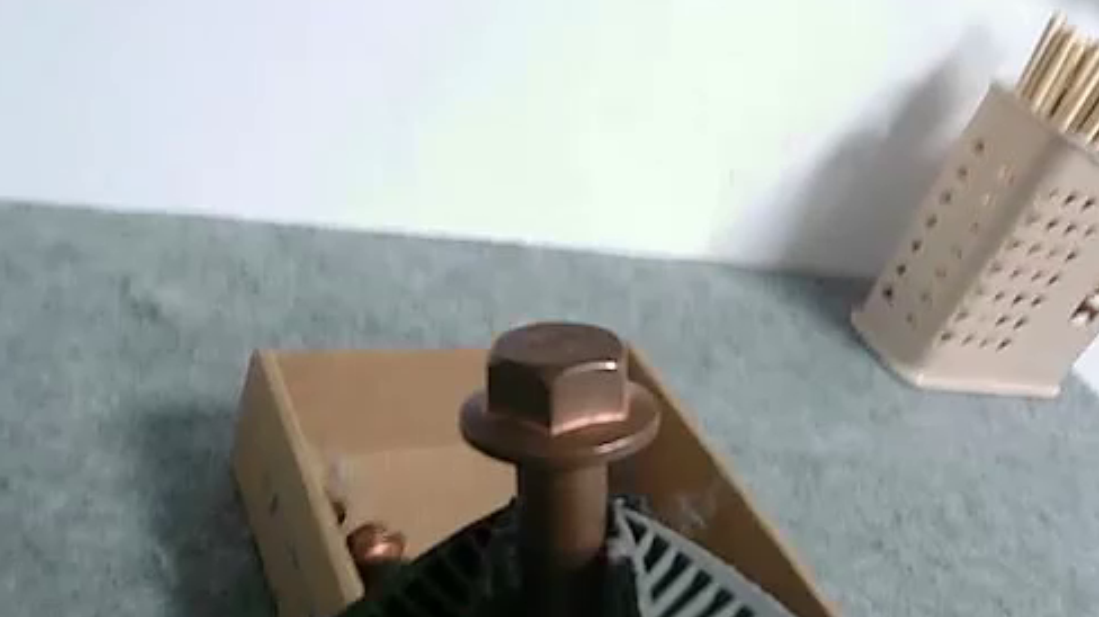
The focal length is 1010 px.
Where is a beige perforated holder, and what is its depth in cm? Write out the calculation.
Location: (1037, 233)
Endpoints: (946, 388), (1097, 151)
Span in the image = √((1097 - 946)² + (388 - 151)²) = 281 px
Actual span ≈ 16.2 cm
Depth = focal length × actual span / span in the image = 1010 × 16.2 / 281 = 58.2 cm
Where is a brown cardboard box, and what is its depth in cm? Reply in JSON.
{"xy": [356, 428], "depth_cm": 36.7}
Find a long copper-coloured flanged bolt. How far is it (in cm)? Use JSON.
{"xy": [561, 413], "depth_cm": 10.9}
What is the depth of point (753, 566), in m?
0.353
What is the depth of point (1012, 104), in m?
0.559
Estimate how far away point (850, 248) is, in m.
0.685
